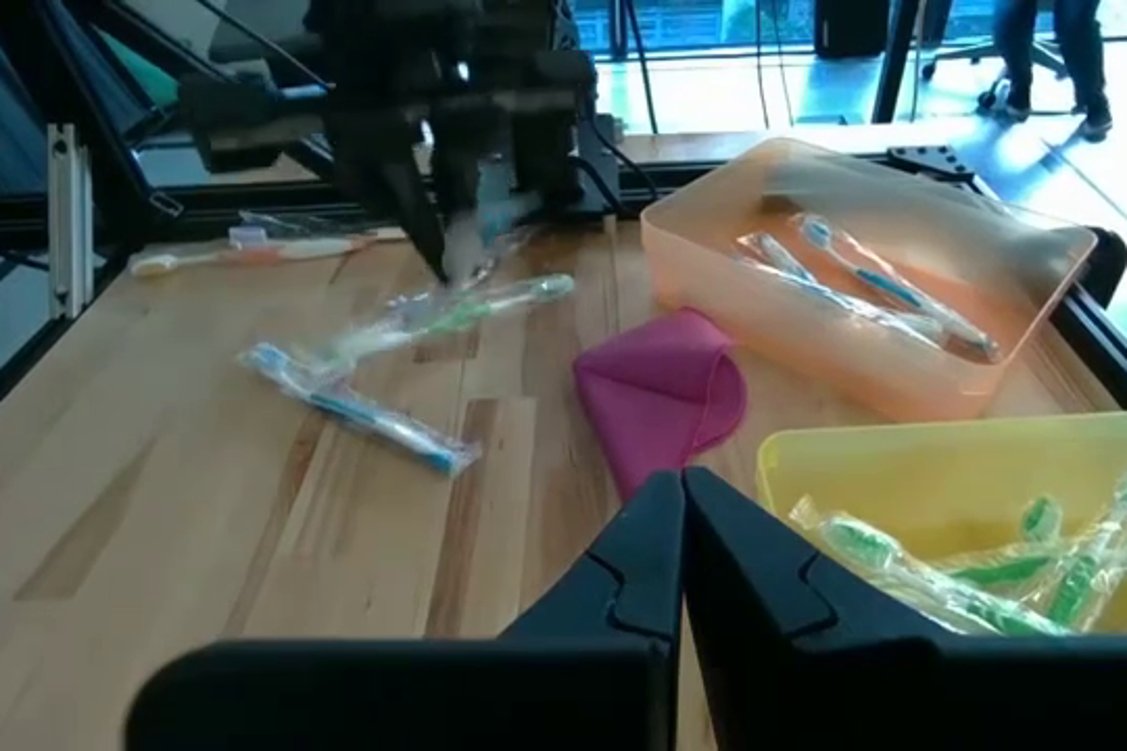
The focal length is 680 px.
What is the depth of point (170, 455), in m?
0.403
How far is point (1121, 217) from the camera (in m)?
2.399
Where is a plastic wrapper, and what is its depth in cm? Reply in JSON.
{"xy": [441, 451], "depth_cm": 39.7}
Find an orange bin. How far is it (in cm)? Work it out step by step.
Position in the image: (984, 253)
Edge pixels: (646, 211), (1031, 337)
Span in the image = √((1031 - 646)² + (337 - 211)²) = 405 px
Real span ≈ 27.5 cm
Depth = focal length · real span / span in the image = 680 · 27.5 / 405 = 46.2 cm
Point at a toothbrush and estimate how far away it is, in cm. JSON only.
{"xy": [883, 280], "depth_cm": 49.7}
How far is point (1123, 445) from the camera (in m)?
0.323
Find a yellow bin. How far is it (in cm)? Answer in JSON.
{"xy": [938, 480], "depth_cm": 32.7}
